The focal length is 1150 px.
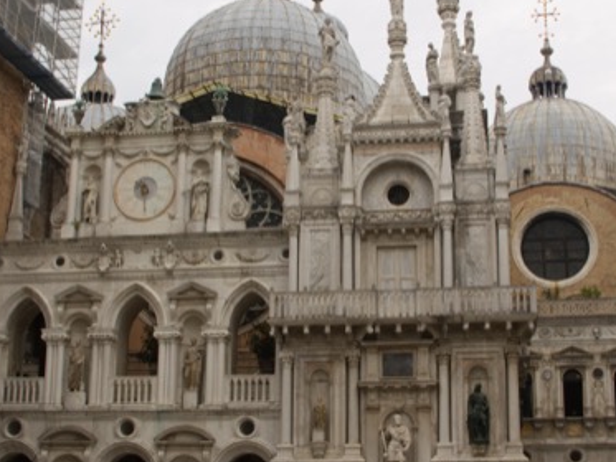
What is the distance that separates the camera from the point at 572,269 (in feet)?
155

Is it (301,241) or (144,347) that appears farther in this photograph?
(144,347)

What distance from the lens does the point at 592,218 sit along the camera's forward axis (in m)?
47.3

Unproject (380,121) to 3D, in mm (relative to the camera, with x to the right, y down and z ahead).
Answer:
(2159, -3255, 33958)

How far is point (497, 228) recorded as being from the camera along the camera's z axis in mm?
32200

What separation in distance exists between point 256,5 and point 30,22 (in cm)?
1563

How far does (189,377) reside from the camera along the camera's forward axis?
33120 mm

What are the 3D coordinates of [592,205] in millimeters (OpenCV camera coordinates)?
(11894, -1074, 47484)

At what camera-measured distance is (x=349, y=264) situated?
32241mm

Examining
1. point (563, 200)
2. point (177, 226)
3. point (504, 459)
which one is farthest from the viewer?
point (563, 200)

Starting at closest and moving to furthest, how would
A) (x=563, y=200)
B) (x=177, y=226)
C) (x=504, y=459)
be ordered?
(x=504, y=459)
(x=177, y=226)
(x=563, y=200)

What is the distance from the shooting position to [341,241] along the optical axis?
32629 mm

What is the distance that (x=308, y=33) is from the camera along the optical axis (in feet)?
163

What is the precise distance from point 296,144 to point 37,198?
9609 millimetres

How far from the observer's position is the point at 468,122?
1328 inches

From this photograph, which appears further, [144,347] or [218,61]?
[218,61]

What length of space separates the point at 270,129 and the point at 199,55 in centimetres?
522

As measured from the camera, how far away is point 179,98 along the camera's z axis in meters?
48.7

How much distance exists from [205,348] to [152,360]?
6654mm

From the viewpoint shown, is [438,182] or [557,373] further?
[557,373]

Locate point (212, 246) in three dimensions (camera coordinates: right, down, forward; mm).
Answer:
(-2787, 458, 33829)

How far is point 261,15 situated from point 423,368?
23.6 metres

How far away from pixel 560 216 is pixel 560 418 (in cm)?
1077
